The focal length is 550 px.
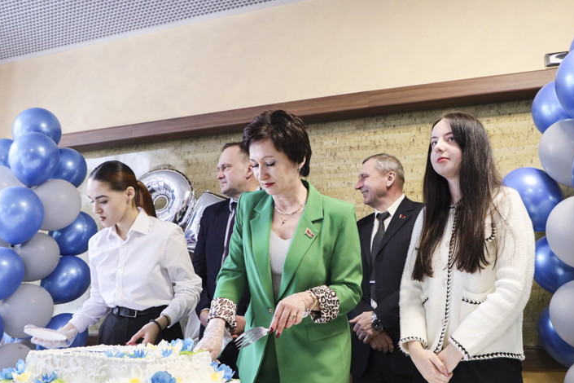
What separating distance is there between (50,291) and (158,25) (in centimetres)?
222

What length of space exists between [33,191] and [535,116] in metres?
3.00

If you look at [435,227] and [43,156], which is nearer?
[435,227]

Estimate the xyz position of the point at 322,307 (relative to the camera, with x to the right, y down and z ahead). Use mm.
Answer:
(109, 354, 1667)

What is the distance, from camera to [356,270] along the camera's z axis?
184 cm

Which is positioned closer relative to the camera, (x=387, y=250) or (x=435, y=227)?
(x=435, y=227)

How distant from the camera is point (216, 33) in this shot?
432 centimetres

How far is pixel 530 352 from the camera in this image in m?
2.98

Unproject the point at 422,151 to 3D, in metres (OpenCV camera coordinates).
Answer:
(0.87, -0.25, 3.52)

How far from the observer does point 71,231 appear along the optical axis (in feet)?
12.3

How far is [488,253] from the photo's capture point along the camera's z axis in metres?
1.62

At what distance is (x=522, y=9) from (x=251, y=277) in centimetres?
264

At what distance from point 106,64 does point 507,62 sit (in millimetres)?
3159

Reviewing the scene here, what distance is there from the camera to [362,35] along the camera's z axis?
12.5 ft

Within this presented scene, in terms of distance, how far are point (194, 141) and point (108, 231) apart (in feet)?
5.38

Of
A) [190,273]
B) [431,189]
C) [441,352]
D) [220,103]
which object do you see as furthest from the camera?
[220,103]

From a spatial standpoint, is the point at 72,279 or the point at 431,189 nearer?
the point at 431,189

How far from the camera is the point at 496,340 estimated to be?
1.55 m

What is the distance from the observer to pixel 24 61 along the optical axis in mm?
5124

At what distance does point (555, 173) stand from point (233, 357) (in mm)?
1773

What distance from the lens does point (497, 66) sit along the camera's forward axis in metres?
3.41

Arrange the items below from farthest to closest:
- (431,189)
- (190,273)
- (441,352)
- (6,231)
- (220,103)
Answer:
(220,103)
(6,231)
(190,273)
(431,189)
(441,352)

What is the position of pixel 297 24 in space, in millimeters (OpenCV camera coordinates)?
(79, -1192, 4036)
